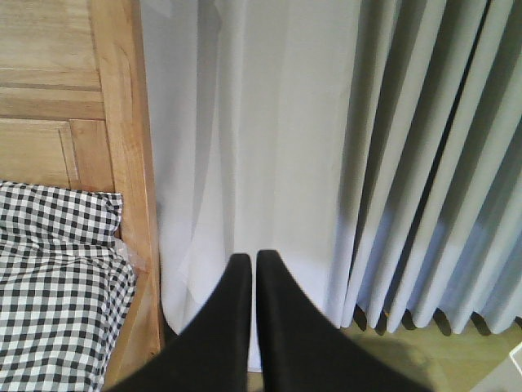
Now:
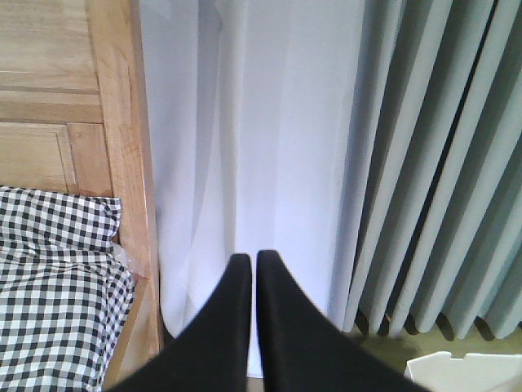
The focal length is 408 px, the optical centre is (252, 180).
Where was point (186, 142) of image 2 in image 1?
[186, 139]
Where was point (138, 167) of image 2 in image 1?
[139, 162]
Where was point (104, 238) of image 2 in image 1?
[106, 233]
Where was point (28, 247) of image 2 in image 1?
[31, 241]
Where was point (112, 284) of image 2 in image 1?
[114, 277]
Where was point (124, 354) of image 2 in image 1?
[125, 347]
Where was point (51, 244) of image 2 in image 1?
[54, 238]
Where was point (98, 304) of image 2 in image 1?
[100, 296]
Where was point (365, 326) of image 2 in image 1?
[363, 321]
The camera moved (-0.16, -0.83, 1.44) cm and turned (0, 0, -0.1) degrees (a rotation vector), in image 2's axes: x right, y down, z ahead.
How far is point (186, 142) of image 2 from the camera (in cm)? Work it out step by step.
In image 1: (186, 139)
Lens distortion: small
Without the rotation = (186, 139) rotated by (0, 0, 0.1) degrees = (186, 139)
Disparity in y = 139 − 142 = -3 px, too small to triangulate
Depth ≈ 84.7 cm
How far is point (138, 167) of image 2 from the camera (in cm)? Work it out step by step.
In image 1: (139, 162)
Lens distortion: small
Without the rotation = (139, 162) rotated by (0, 0, 0.1) degrees = (139, 162)
Disparity in y = 162 − 167 = -5 px, too small to triangulate
Depth ≈ 73.3 cm
